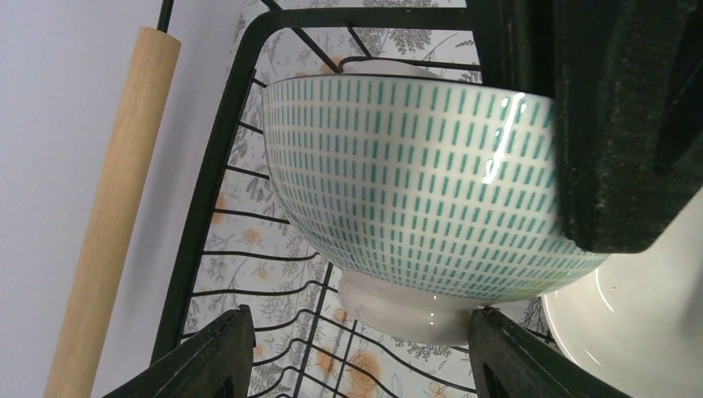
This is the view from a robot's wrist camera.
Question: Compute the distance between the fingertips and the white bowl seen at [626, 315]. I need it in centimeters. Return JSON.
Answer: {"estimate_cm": 19.4}

